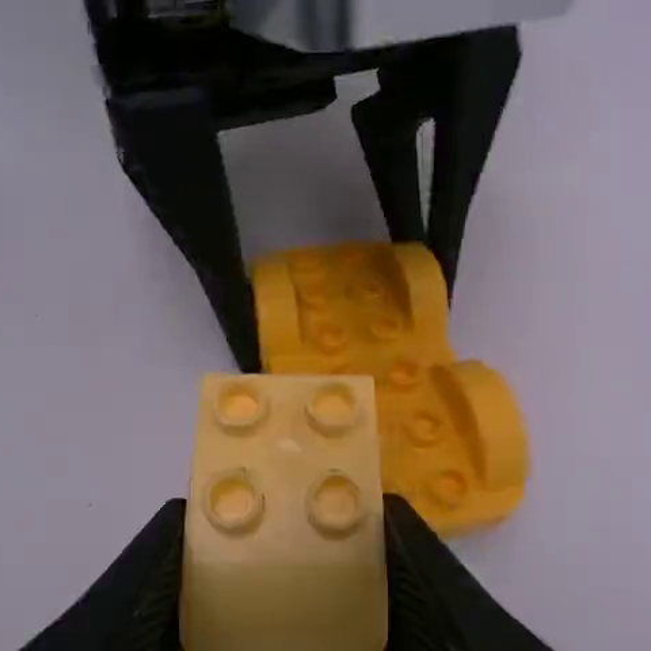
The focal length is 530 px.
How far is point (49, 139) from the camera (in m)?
0.23
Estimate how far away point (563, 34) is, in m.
0.24
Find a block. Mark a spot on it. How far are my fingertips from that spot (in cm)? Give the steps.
Where the fingertips would meet: at (290, 526), depth ≈ 9.5 cm
Block: at (358, 308), depth ≈ 15.9 cm
Ahead = object depth - fingertip depth = 15.9 - 9.5 = 6.4 cm
Right of the fingertips ≈ 2.1 cm
Down from the fingertips ≈ -4.2 cm
Total distance = √(ahead² + right² + down²) = √(6.4² + 2.1² + (-4.2)²) = 7.9 cm
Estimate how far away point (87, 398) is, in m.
0.18
